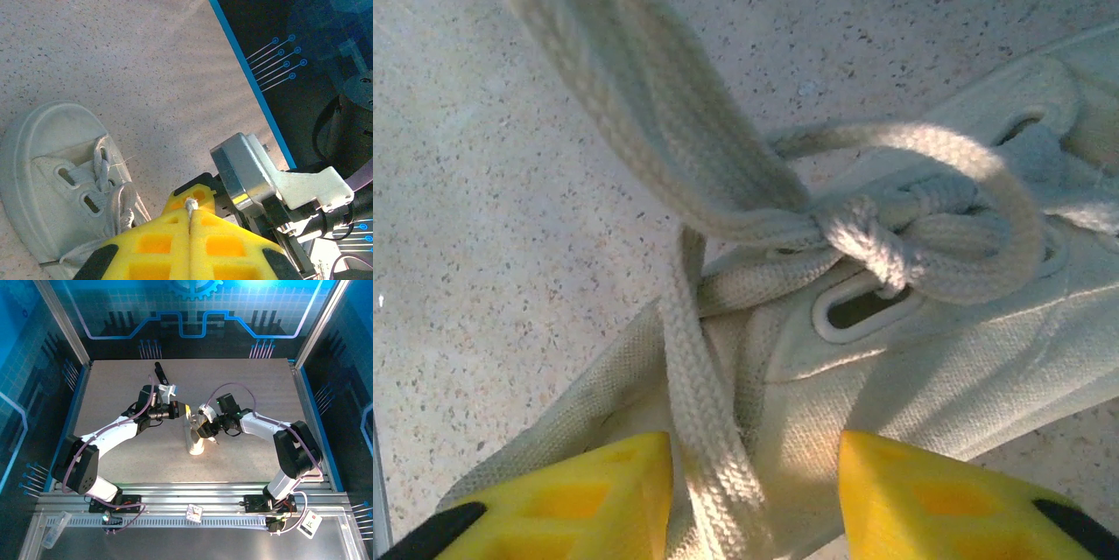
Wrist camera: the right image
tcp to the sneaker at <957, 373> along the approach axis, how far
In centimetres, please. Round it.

About 1 centimetre

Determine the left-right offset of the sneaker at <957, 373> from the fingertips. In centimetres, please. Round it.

Right: 4 centimetres

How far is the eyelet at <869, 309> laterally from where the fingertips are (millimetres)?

Right: 24 millimetres

